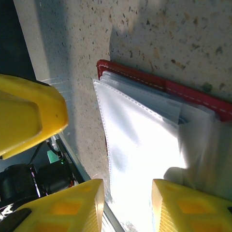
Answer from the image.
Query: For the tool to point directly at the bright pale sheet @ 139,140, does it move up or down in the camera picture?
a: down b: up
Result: b
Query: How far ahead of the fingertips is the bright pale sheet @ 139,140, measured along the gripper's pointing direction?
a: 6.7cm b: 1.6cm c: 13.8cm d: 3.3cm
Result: b
